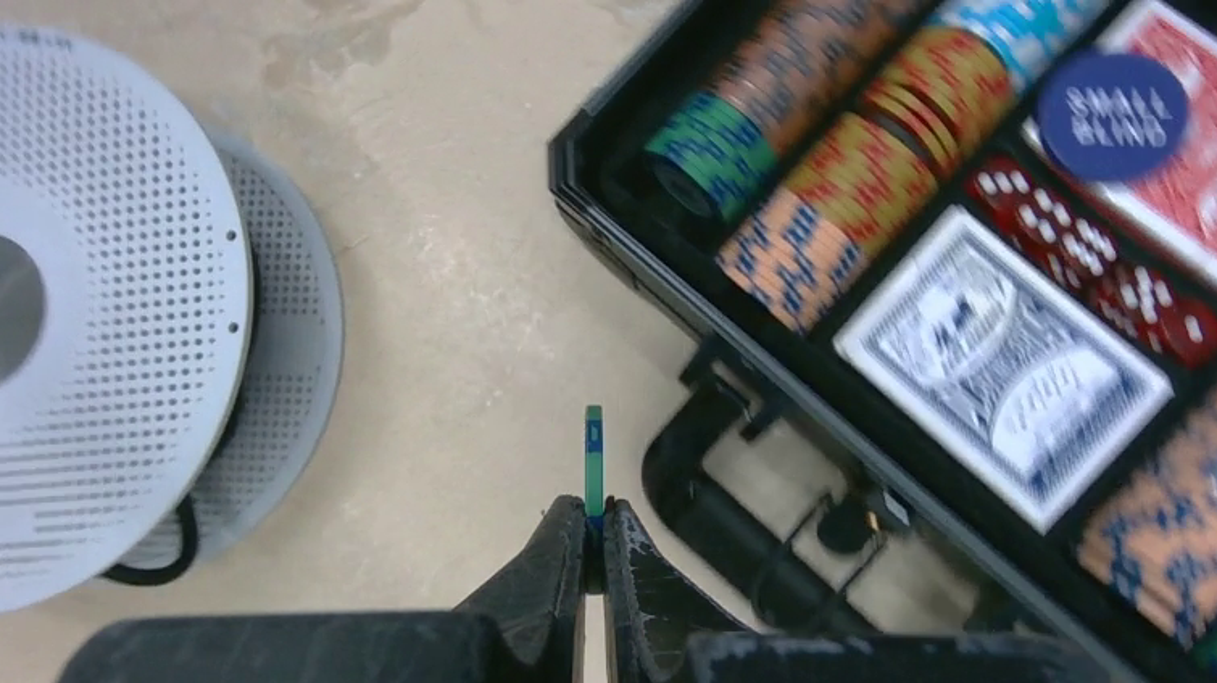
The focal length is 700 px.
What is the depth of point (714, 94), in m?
0.23
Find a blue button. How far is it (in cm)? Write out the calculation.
Location: (1113, 105)
Endpoints: (1037, 116), (1187, 116)
Apparent size = 1187 - 1037 = 150 px
Actual size ≈ 4.8 cm
Depth = focal length * actual size / apparent size = 700 * 4.8 / 150 = 22.4 cm
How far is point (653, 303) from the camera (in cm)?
27.2
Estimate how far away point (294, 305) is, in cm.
28.5
